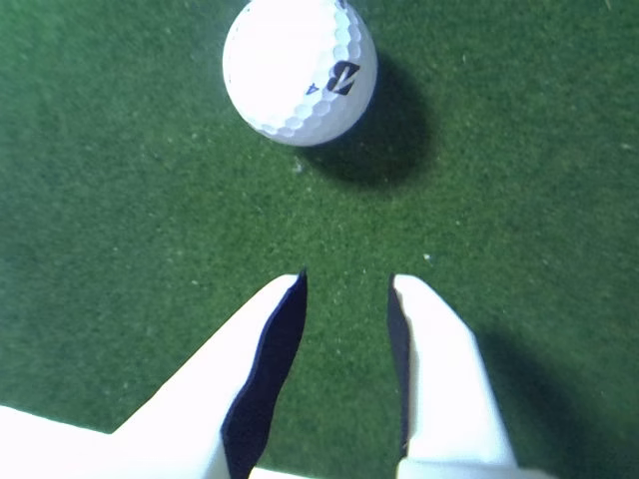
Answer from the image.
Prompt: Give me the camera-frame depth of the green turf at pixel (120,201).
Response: About 149mm

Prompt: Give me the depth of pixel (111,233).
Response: About 152mm

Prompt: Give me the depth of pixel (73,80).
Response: About 138mm

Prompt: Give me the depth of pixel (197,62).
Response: About 135mm

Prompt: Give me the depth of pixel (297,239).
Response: About 146mm

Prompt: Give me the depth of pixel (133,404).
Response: About 169mm

